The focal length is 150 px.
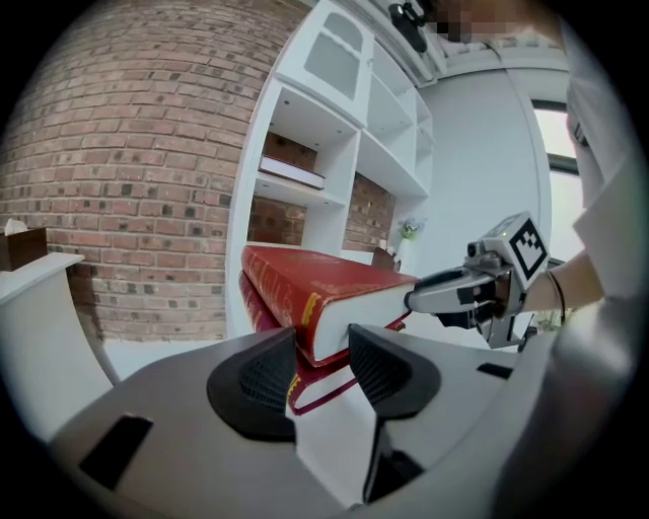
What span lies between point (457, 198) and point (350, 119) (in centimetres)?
79.5

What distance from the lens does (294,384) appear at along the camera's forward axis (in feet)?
0.366

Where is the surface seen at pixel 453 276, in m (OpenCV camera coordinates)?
(0.149, 0.023, 0.142)

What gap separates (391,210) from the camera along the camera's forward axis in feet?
3.571

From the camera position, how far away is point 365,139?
443 mm

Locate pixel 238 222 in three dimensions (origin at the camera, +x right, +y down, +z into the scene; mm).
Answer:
(-168, -68, 281)

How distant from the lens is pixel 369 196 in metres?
0.916

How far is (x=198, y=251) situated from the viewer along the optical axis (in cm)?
47.1

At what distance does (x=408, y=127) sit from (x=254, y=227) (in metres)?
0.934

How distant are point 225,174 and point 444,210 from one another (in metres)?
1.125

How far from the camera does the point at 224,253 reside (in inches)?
20.84

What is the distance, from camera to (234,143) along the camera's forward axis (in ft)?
1.465

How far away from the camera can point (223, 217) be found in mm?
499

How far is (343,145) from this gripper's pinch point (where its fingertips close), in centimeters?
53.7

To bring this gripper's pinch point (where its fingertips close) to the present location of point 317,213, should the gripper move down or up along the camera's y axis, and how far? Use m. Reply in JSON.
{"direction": "up", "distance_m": 0.208}

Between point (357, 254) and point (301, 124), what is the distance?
2.239 feet

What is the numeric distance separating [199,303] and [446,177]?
144.7cm

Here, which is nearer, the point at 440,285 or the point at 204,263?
the point at 440,285

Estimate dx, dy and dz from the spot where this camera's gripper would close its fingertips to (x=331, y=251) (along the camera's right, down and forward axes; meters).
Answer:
(0.018, -0.067, 0.365)

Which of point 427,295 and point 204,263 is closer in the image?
point 427,295

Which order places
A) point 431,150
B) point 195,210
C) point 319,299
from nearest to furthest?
1. point 319,299
2. point 195,210
3. point 431,150

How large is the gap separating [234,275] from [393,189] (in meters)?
0.973

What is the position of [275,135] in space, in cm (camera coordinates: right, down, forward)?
(-19.4, -49.8, 51.7)

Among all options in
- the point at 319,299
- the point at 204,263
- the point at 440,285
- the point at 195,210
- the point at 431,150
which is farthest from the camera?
the point at 431,150

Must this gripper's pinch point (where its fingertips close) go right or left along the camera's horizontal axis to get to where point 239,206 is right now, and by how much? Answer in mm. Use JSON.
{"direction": "left", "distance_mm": 173}

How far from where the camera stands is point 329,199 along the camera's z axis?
40.0cm

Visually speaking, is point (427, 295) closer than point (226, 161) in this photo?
Yes
